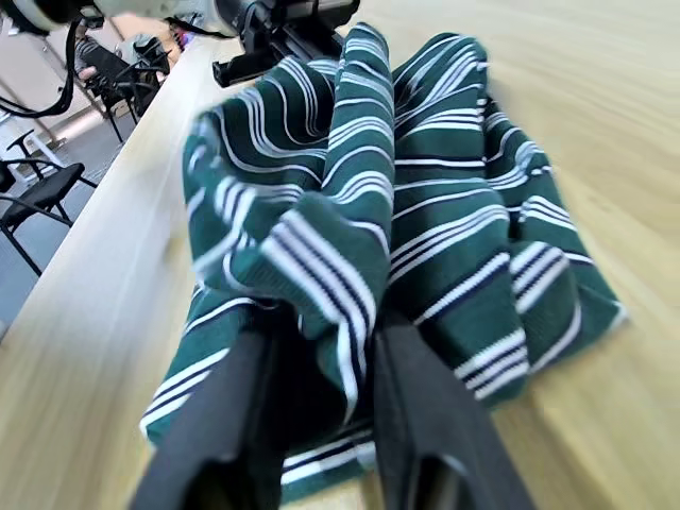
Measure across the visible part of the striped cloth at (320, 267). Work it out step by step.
Real size ≈ 16.3 cm
Edges: (183, 337), (544, 155)
Size in the image = √((544 - 183)² + (337 - 155)²) = 404 px
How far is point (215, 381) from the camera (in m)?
0.065
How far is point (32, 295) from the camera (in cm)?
24.3
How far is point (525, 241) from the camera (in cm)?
10.8
